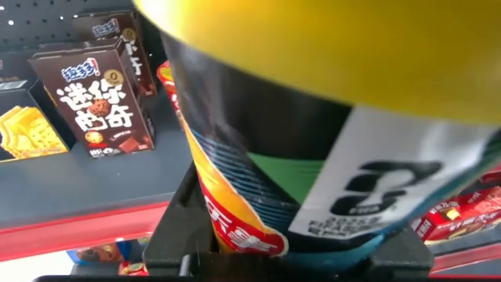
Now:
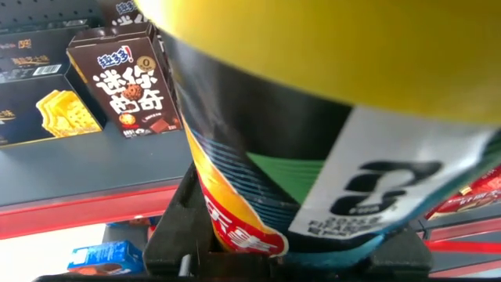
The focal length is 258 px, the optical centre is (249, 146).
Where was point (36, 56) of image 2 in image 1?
[7, 76]
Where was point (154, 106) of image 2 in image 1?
[123, 124]
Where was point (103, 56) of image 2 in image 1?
[68, 69]
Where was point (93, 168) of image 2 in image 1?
[52, 190]
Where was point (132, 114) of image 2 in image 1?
[99, 132]
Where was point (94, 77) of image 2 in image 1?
[58, 90]
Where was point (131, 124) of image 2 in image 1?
[99, 142]
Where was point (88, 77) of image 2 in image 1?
[51, 91]
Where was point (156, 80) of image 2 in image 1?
[124, 95]
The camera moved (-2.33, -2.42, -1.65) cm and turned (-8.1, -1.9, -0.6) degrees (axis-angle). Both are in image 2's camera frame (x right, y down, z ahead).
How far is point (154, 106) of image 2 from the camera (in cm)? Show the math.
Match in image 1: (123, 124)
Lens distortion: small
Without the rotation = (123, 124) rotated by (8.1, 1.9, 0.6) degrees = (131, 86)
Disparity in x = 131 - 154 = -23 px
Pixels from centre = 131 - 249 = -118 px
Depth = (focal length · move right - pixels from centre · move ahead) / disparity = (258 · (-2.33) - (-118) · (-1.65)) / (-23) = (-601.14 - 194.7) / (-23) = -795.84 / (-23) = 34.6 cm
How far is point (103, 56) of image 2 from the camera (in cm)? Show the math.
Match in image 1: (68, 69)
Lens distortion: small
Without the rotation = (68, 69) rotated by (8.1, 1.9, 0.6) degrees = (72, 28)
Disparity in x = 72 - 103 = -31 px
Pixels from centre = 72 - 249 = -177 px
Depth = (focal length · move right - pixels from centre · move ahead) / disparity = (258 · (-2.33) - (-177) · (-1.65)) / (-31) = (-601.14 - 292.05) / (-31) = -893.19 / (-31) = 28.8 cm
